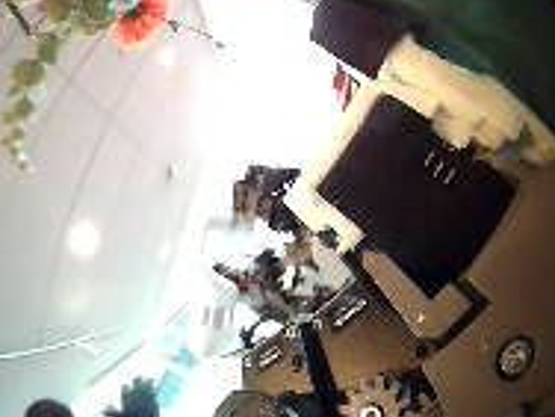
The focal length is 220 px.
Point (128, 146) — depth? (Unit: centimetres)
193.7
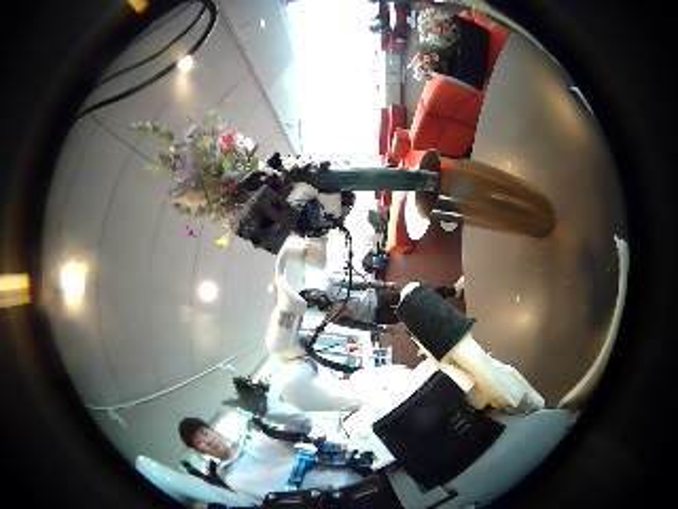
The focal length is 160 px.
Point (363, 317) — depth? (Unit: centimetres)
152.0
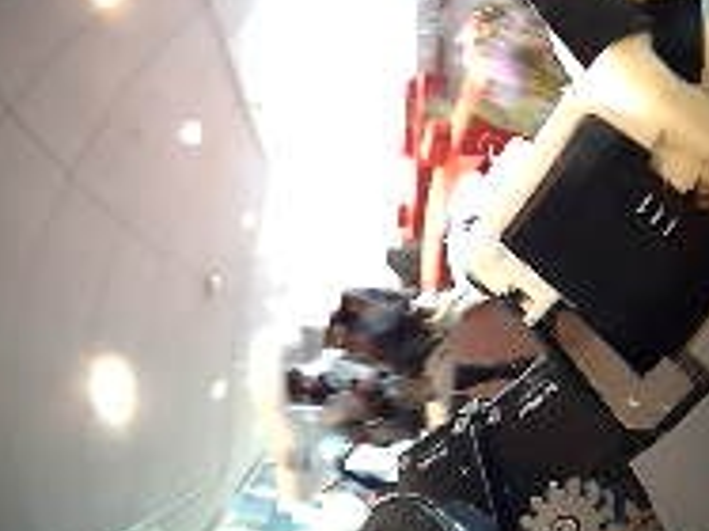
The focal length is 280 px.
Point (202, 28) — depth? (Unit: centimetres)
206.5
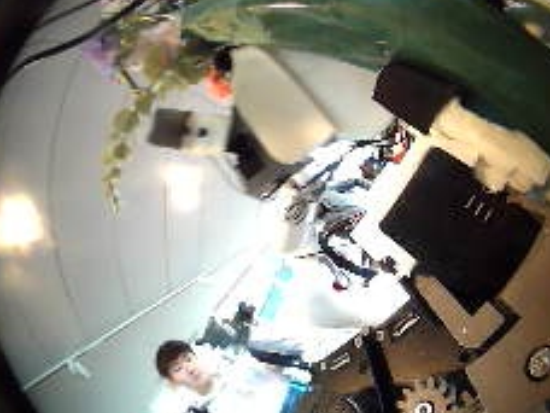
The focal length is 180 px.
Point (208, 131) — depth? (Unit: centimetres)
12.5
